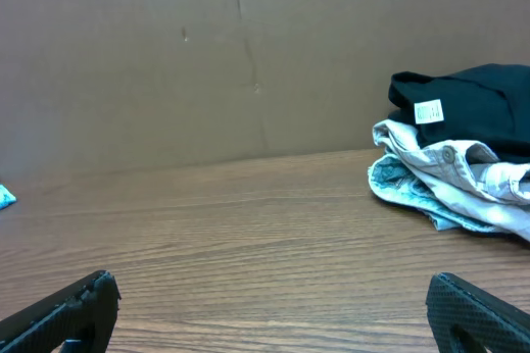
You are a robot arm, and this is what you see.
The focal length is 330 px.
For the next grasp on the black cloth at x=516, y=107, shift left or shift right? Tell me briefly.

Easy: right.

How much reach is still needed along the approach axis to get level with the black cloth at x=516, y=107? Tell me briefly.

About 12.6 inches along the axis.

